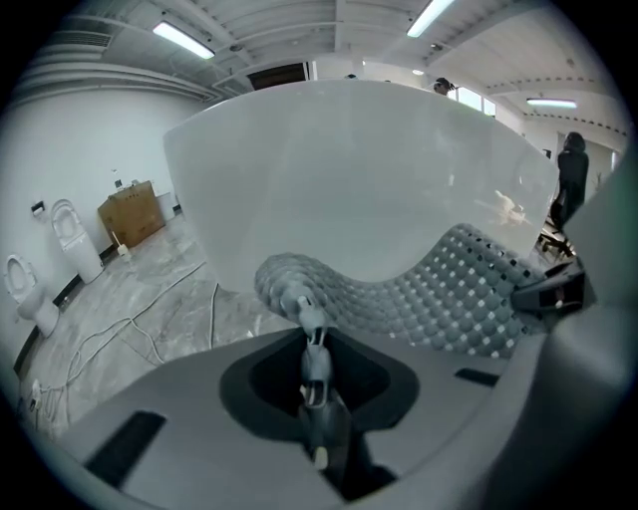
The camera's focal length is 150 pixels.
Give a pixel on the white bathtub, and its distance along the optical axis in mm.
(379, 180), 286 millimetres
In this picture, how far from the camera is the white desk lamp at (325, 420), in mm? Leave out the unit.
Not in the image.
Say the depth of the point at (353, 271). Give it in mm. Leave out the unit.
438
Is distance camera to the point at (399, 167) smaller than 100 millimetres? Reply YES or NO.
NO.
